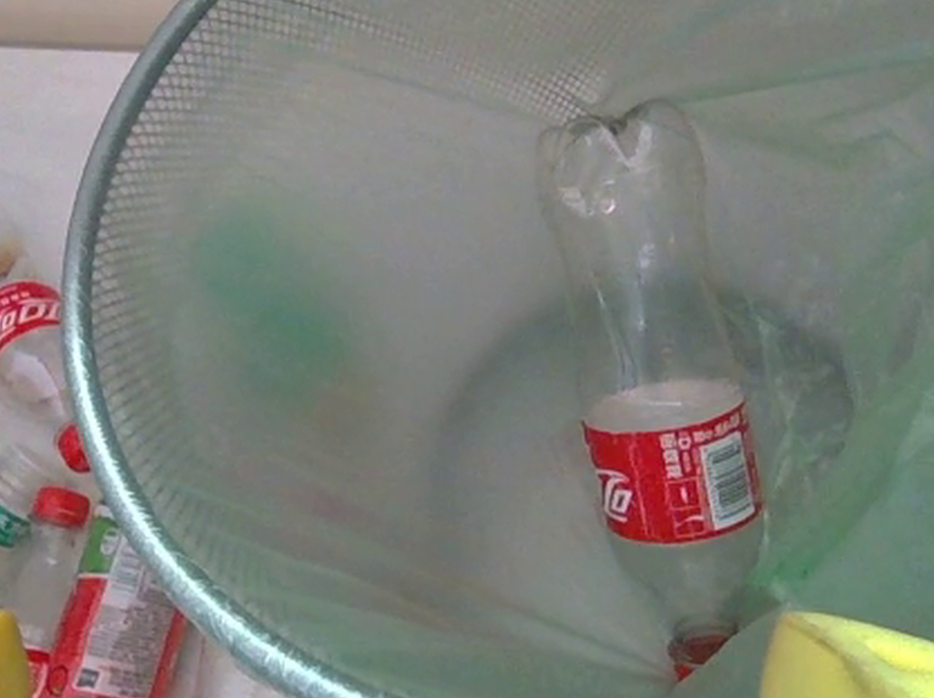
Input: Cropping steadily from the left border, which object starts losing pixels first: the red-labelled bottle at pixel (623,180) or the cap at pixel (61,508)?
[A] the red-labelled bottle
[B] the cap
Output: [B]
Input: In the camera's view, would moving the gripper a little to the left bring it sideways nearer to the red-labelled bottle at pixel (623,180)?
[A] no
[B] yes
Output: [A]
Input: For someone being photographed and looking back at this camera, is the cap at pixel (61,508) on their left or right?
[A] left
[B] right
Output: [B]
Input: If the cap at pixel (61,508) were perfectly sharp in this shot, would any blur on the red-labelled bottle at pixel (623,180) come from it being in front of the focus or behind the focus?
[A] behind the focus
[B] in front of the focus
Output: [B]
